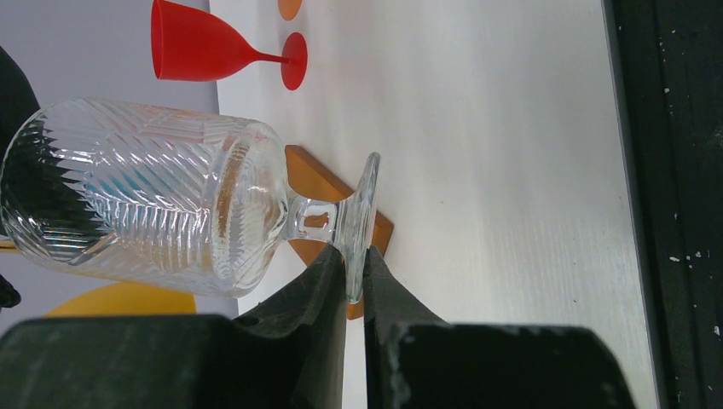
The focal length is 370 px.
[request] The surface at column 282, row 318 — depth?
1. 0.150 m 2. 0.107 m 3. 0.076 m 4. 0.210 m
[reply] 3
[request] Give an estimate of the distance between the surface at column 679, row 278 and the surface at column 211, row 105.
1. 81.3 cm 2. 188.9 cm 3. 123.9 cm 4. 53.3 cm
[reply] 1
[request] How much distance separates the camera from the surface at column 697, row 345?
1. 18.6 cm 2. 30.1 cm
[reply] 1
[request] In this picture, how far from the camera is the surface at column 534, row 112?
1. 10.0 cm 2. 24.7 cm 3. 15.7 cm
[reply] 2
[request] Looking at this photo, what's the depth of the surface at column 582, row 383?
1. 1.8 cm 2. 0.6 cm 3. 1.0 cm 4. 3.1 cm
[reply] 4
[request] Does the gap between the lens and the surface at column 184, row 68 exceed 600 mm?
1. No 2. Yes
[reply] 1
